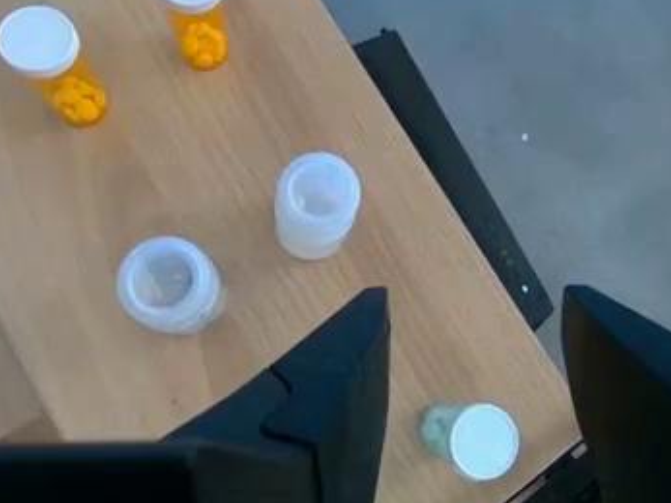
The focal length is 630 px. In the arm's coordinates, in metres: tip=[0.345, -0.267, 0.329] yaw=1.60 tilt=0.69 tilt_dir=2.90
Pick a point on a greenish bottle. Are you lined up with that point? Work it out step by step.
Greenish bottle: at (470, 438)
Spot straight below the gripper: (362, 366)
Gap right in the picture ≈ 0.033 m
Gap up in the picture ≈ -0.029 m
Picture right, in the arm's axes = (cos(yaw), sin(yaw)) = (cos(1.60), sin(1.60)) = (-0.029, 1.000)
Picture up, in the arm's axes = (-sin(yaw), cos(yaw)) = (-1.000, -0.029)
Move = gap right × picture right + gap up × picture up = 0.033 × (-0.029, 1.000) + (-0.029) × (-1.000, -0.029) = (0.028, 0.034) m
Target = tip + move = (0.345, -0.267) + (0.028, 0.034) = (0.373, -0.233) m
Length of the move = √(0.028² + 0.034²) = 0.044 m
Lined up (within 0.02 m)? 0.044 ≥ 0.02, so no
